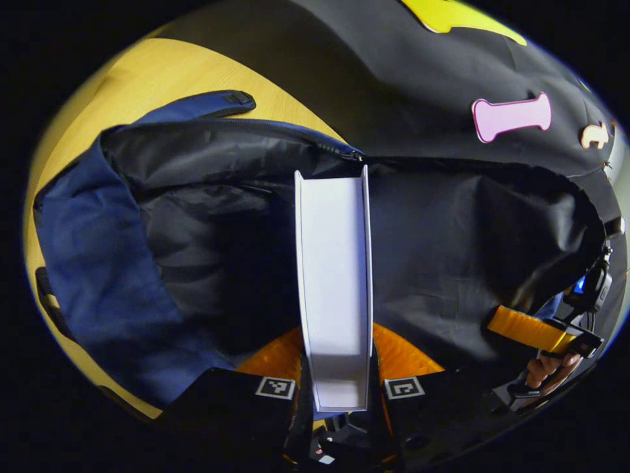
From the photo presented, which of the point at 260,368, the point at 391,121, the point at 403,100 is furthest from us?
the point at 391,121

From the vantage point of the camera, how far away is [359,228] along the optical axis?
0.337 ft

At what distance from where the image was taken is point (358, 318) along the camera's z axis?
0.324 feet

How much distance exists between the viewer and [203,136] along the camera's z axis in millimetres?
110

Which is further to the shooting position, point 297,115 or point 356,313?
point 297,115

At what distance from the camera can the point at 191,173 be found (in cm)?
12.1

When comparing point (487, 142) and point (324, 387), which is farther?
point (487, 142)

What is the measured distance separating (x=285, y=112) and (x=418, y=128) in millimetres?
325

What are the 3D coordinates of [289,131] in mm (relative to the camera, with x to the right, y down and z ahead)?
(-21, -87, 134)

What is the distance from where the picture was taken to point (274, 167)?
0.166m

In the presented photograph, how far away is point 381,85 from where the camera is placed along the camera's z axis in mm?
285

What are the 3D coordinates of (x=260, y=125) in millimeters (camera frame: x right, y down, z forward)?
(-42, -89, 126)

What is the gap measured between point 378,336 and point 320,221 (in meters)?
0.086

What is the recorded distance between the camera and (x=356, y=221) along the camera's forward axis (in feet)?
0.339

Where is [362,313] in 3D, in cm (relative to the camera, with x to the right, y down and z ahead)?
(2.4, 4.5, 9.9)

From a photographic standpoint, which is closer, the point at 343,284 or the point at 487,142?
the point at 343,284

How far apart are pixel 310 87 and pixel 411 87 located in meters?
0.201

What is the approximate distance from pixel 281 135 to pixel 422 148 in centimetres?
52.2

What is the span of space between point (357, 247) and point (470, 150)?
60.9 centimetres

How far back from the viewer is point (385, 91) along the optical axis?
0.301 meters

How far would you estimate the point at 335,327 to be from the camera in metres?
0.100

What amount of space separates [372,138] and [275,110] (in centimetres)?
29.8

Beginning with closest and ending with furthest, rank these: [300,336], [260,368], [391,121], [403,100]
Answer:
[260,368] < [300,336] < [403,100] < [391,121]
